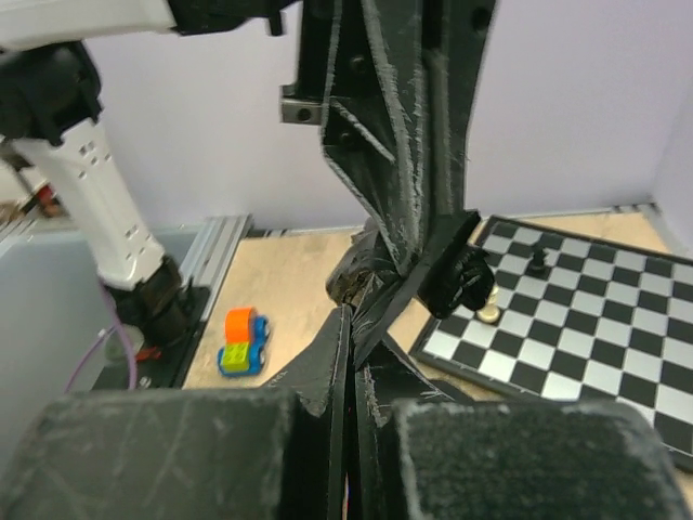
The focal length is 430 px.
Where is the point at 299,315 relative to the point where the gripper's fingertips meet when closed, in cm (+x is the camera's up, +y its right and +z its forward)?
(-5.5, -8.2, 48.7)

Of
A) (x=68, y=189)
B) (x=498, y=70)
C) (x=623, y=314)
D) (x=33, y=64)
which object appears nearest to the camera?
(x=33, y=64)

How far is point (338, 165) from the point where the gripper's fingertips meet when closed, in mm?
61

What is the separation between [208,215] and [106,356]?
338mm

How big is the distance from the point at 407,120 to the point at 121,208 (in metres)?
0.441

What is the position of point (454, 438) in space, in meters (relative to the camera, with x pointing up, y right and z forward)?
(-0.013, 0.007, 0.031)

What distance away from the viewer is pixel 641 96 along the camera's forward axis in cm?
64.1

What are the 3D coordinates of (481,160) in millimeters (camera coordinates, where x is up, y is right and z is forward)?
(182, 217, 730)

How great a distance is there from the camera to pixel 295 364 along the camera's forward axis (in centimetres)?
9.4

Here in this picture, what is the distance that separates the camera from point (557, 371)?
490 mm

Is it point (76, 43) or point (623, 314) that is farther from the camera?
point (623, 314)

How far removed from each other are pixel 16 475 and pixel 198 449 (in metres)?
0.013

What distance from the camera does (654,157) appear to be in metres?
0.706

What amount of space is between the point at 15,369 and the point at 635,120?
1.023 m

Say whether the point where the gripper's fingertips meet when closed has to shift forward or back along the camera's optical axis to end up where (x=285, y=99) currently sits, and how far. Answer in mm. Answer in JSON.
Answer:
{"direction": "forward", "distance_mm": 26}

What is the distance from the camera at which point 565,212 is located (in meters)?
0.769

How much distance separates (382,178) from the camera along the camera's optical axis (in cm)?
15.1

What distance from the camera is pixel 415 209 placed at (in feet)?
0.411

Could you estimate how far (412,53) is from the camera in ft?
0.411

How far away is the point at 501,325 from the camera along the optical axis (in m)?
0.548

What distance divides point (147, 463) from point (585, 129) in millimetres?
792

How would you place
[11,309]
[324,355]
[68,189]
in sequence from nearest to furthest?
[324,355] → [68,189] → [11,309]

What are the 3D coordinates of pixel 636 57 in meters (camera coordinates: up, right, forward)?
(0.300, 0.404, 0.604)

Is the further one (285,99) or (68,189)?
(68,189)

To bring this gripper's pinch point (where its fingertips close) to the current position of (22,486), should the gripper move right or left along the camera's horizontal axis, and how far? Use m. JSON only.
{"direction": "left", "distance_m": 0.022}

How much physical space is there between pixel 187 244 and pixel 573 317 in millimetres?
664
